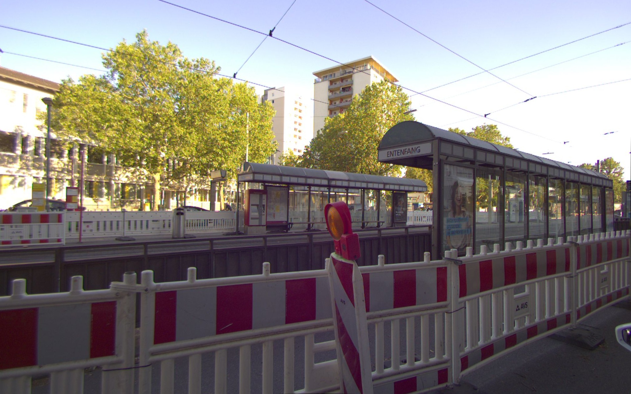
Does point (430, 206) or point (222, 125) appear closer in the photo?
point (430, 206)

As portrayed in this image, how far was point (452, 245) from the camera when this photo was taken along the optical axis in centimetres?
663

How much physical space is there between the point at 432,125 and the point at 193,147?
31.9 m

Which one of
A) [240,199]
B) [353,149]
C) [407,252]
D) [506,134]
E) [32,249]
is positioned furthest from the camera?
[506,134]

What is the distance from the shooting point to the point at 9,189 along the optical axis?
29.8 meters

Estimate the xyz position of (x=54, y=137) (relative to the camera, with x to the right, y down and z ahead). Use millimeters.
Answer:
(-26373, -5956, 32327)

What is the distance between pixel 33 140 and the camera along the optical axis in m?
33.1

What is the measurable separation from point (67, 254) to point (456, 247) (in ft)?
33.3

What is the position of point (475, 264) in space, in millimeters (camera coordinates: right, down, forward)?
(3582, 1415, 7366)

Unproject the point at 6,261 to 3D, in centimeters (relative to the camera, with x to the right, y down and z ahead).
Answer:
(-804, 154, 836)

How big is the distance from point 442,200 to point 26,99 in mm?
39499

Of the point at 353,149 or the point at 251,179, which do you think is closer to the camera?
the point at 251,179

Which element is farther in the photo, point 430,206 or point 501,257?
point 501,257

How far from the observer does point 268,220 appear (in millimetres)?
15460

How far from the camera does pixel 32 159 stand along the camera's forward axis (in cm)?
3087

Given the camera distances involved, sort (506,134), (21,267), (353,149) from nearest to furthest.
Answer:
(21,267) → (353,149) → (506,134)

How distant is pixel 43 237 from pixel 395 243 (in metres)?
10.0

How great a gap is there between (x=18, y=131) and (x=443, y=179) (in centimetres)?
3866

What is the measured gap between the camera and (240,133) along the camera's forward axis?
33255 millimetres

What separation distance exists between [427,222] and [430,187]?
2.27ft

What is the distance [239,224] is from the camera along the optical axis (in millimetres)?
14909

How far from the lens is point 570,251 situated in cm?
368

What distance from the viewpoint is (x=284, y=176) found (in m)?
14.2
